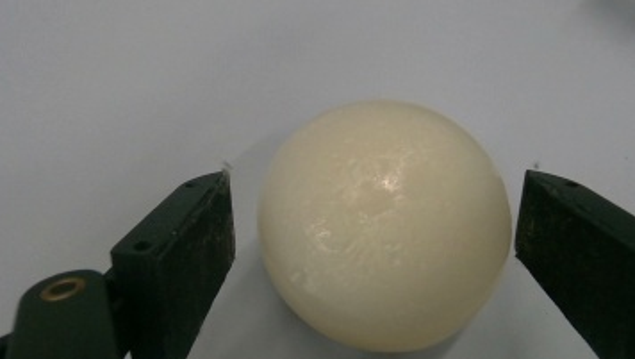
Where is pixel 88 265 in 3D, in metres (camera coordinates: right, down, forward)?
(-0.071, 0.027, 0.124)

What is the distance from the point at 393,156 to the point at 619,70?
12.9 cm

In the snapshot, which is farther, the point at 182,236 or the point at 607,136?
the point at 607,136

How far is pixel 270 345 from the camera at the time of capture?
114mm

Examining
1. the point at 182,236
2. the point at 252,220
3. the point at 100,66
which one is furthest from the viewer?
the point at 100,66

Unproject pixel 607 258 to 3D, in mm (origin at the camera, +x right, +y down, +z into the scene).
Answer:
(52, 14, 67)

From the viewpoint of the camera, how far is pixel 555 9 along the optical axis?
16.7 centimetres

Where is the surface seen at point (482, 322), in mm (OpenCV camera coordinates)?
(50, 43, 115)

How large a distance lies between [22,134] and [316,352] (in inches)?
5.08

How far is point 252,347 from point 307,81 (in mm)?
96

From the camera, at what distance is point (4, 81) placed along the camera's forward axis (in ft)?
0.503

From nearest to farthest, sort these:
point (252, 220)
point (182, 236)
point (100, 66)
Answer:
point (182, 236) < point (252, 220) < point (100, 66)

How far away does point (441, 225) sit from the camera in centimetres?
8.8

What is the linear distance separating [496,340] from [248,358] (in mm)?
73

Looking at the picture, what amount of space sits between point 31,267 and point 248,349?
0.073 m

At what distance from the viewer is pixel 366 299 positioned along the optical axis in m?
0.086

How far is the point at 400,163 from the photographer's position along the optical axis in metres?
0.093

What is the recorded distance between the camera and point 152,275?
0.212 feet

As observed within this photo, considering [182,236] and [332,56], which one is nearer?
[182,236]

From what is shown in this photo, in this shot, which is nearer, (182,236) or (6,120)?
(182,236)

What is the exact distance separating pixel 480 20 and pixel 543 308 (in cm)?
12.0

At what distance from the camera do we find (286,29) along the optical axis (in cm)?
16.3

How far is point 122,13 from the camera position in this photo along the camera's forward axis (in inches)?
6.60
